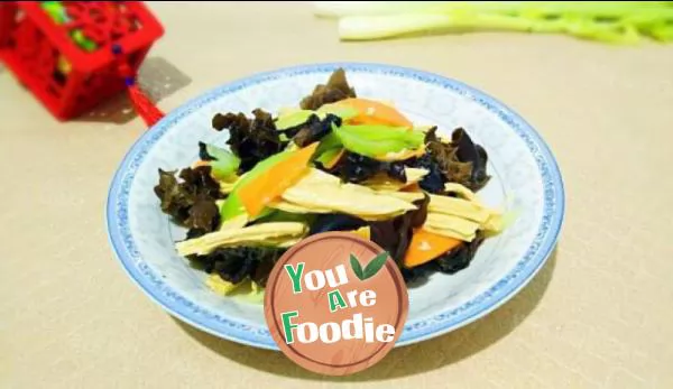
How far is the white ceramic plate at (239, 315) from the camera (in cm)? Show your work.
Edge pixels: (105, 215), (563, 195)
Physical size ≈ 22.9 cm
Size in the image = √((563 - 105)² + (215 - 195)²) = 458 px
Focal length ≈ 860 px
Depth = focal length · physical size / size in the image = 860 · 22.9 / 458 = 43.0 cm
